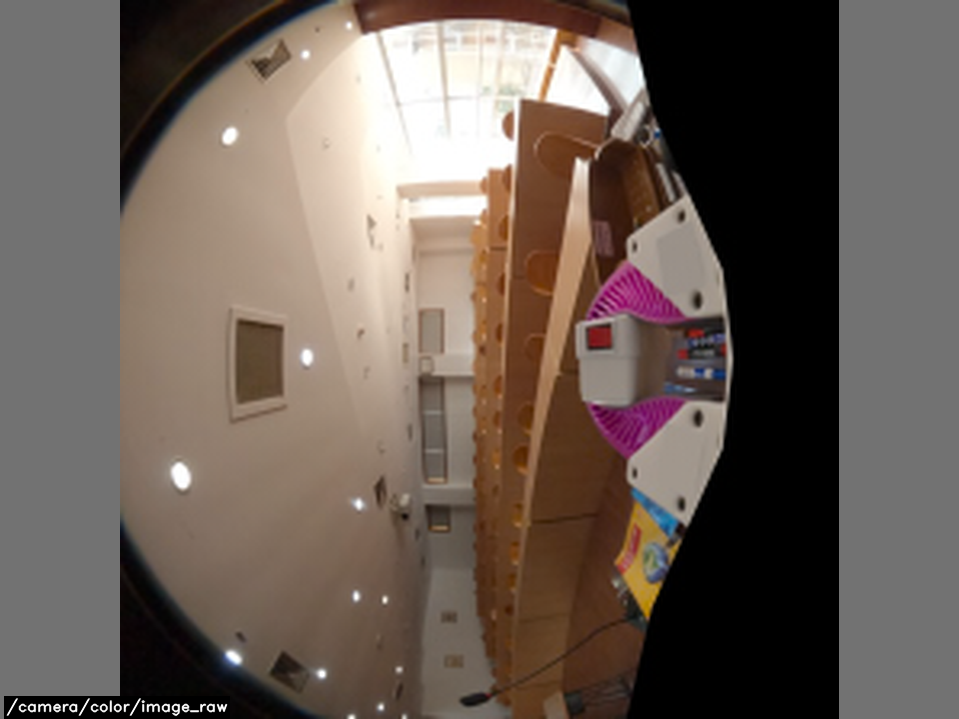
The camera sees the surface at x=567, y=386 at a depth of 1.8 metres.
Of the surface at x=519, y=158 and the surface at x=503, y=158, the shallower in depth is the surface at x=519, y=158.
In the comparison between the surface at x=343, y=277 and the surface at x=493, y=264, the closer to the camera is the surface at x=343, y=277.
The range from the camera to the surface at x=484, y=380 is 5.2 metres.
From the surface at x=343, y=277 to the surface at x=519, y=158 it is 1.9 metres.
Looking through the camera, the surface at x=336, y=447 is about 2.1 metres away.
